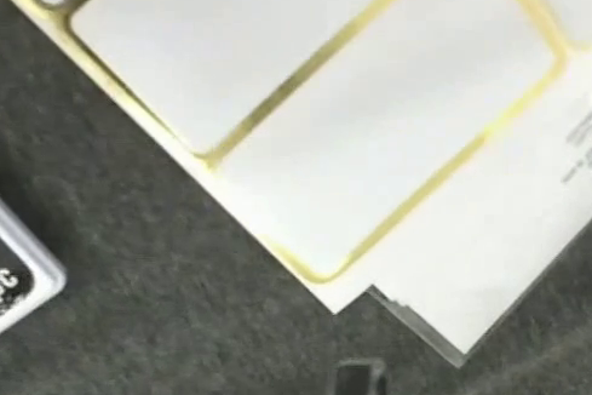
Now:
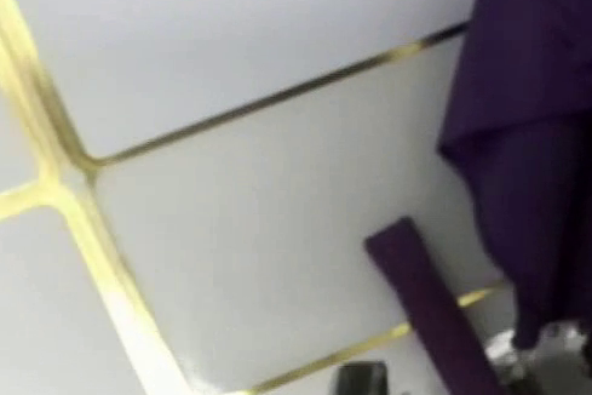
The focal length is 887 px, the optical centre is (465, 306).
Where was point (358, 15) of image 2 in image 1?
out of view
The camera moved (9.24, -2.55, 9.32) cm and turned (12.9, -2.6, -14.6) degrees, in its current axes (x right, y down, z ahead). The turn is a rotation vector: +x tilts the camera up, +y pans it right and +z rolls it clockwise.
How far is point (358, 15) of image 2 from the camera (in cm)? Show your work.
Same point in image 1: out of view, so can't triangulate
Depth ≈ 17.1 cm
